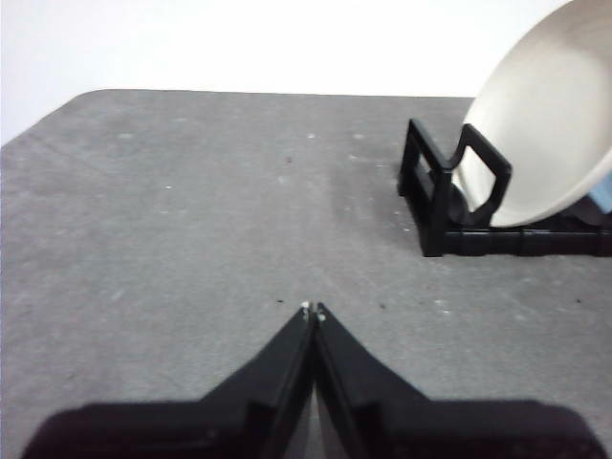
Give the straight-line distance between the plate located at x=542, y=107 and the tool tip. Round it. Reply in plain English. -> The plate is 35cm away.
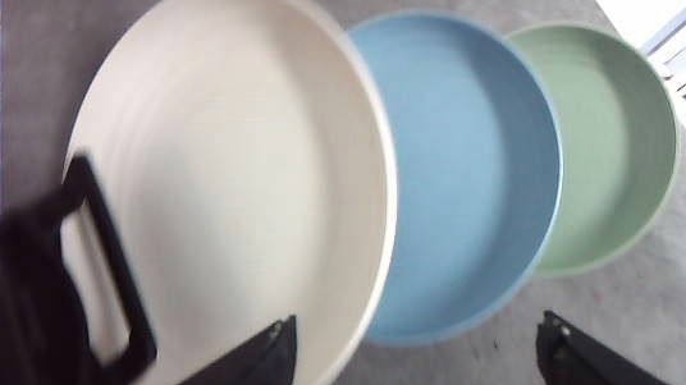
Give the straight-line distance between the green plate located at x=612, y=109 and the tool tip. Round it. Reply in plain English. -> The green plate is 38cm away.
